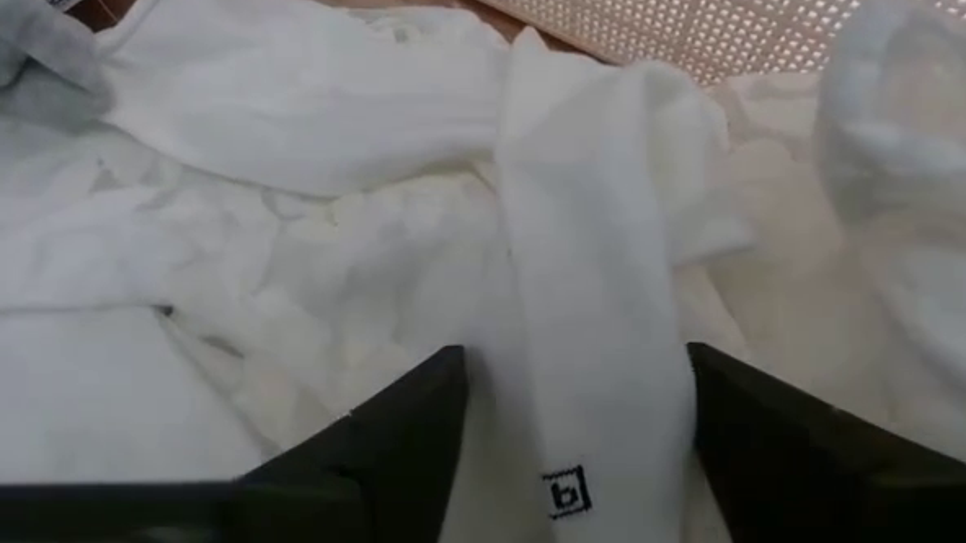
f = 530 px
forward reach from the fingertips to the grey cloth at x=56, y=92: 0.062 metres
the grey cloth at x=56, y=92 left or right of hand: Left
